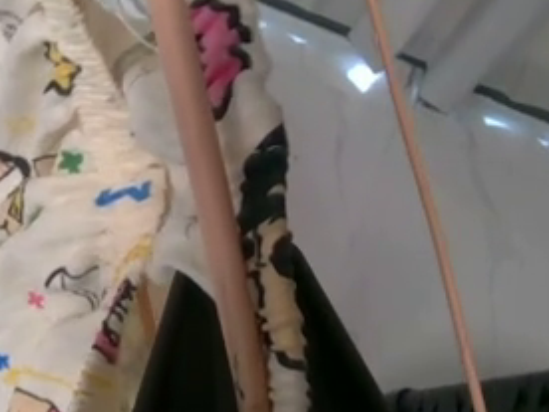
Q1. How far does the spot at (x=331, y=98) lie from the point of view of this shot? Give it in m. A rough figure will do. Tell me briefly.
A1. In camera coordinates, the spot at (x=331, y=98) has a depth of 1.3m.

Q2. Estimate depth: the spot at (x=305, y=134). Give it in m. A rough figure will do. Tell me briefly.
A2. The camera is separated from the spot at (x=305, y=134) by 1.3m.

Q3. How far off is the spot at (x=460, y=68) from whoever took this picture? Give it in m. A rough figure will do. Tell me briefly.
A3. The z-distance from the camera to the spot at (x=460, y=68) is 1.2m.

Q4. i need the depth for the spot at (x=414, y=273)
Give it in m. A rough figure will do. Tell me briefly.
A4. Along the camera's viewing axis, the spot at (x=414, y=273) is 1.2m out.

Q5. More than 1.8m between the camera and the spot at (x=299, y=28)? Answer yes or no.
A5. no

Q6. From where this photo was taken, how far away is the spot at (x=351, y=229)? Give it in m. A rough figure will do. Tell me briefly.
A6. Along the camera's viewing axis, the spot at (x=351, y=229) is 1.2m out.

